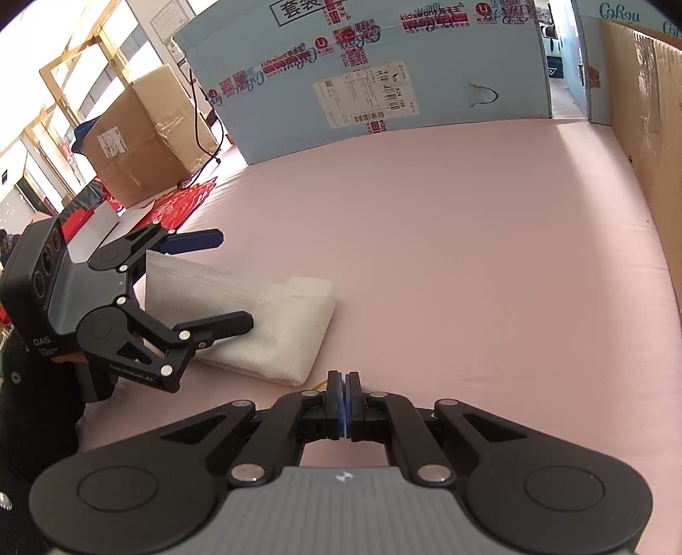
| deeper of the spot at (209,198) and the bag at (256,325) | The spot at (209,198). |
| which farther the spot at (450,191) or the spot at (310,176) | The spot at (310,176). |
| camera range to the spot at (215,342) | 21.0 cm. |
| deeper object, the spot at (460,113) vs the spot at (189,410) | The spot at (460,113). |
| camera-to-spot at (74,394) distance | 22.1 cm. |
